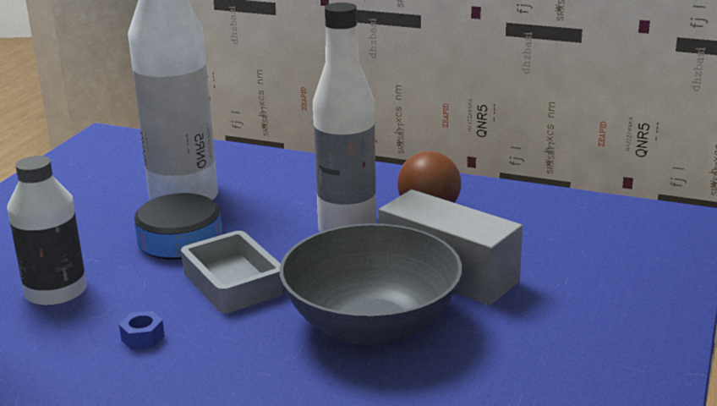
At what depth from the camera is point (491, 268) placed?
0.90 meters

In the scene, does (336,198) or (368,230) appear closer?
(368,230)

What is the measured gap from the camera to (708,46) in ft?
4.20

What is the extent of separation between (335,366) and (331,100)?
26.6 centimetres

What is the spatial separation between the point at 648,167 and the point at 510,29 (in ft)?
0.86

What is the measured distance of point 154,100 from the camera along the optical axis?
1052 mm

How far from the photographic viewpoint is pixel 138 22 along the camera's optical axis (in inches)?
40.54

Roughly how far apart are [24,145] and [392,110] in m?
2.30

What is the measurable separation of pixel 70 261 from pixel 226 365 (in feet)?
0.63

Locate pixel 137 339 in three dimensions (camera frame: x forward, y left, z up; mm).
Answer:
(867, 186, -115)

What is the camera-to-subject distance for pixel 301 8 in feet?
4.79

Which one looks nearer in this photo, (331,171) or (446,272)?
(446,272)

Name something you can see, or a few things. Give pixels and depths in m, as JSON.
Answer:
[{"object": "bottle", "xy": [344, 128], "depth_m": 0.981}, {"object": "can", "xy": [176, 223], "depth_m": 1.000}]

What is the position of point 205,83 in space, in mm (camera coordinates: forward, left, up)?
(1074, 159, 125)

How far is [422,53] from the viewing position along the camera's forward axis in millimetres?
1423

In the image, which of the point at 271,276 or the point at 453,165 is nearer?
the point at 271,276

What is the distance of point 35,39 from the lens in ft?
9.39

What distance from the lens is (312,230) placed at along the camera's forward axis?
1056 millimetres
